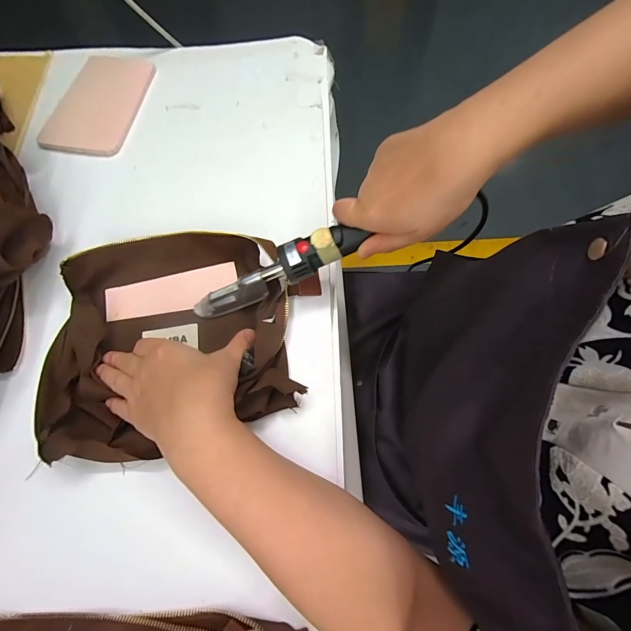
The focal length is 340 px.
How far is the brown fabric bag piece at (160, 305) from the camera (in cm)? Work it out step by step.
Edge pixels: (37, 390), (307, 390)
True size ≈ 26.9 cm
Apparent size = 307 − 37 = 270 px
Distance from the camera = focal length × true size ÷ apparent size = 340 × 26.9 ÷ 270 = 33.9 cm
